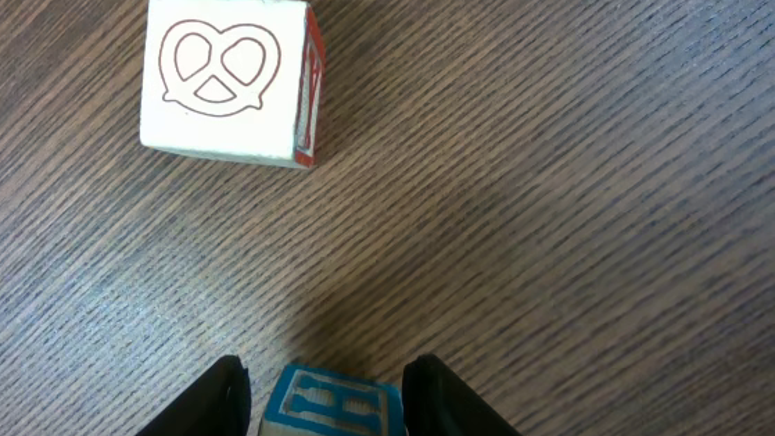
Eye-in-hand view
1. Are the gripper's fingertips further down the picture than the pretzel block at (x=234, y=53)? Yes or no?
yes
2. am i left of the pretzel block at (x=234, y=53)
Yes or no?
no
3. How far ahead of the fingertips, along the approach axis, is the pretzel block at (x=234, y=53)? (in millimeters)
17
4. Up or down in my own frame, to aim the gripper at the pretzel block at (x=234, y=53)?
up
